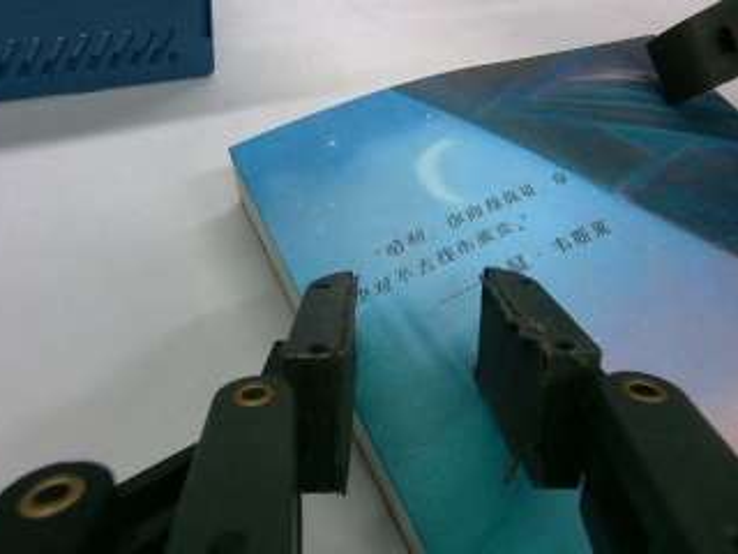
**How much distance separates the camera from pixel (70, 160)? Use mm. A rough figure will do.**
I'd say 151 mm.

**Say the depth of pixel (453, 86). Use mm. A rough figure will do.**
Close to 147 mm.

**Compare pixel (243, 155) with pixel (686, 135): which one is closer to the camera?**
Pixel (243, 155), I think.

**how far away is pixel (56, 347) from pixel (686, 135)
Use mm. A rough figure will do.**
Roughly 190 mm in a straight line.

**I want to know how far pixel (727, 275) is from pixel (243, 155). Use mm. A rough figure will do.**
I'd say 119 mm.

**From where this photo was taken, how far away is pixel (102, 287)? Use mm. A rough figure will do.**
Pixel (102, 287) sits about 130 mm away.

